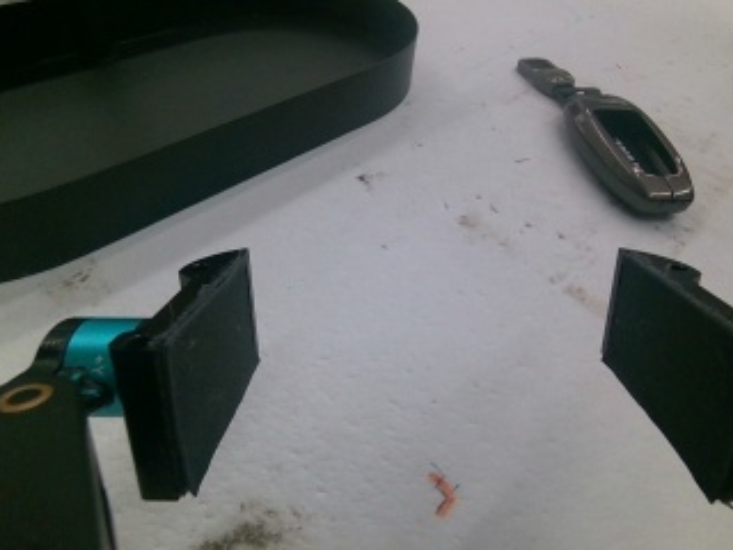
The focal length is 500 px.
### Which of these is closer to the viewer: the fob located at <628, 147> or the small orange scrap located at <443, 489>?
The small orange scrap.

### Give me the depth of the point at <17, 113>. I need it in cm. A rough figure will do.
24 cm.

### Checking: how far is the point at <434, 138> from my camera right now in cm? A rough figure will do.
25 cm.

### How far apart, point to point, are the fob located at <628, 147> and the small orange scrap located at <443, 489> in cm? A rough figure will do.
19 cm.

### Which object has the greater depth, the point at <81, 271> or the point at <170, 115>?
The point at <170, 115>.

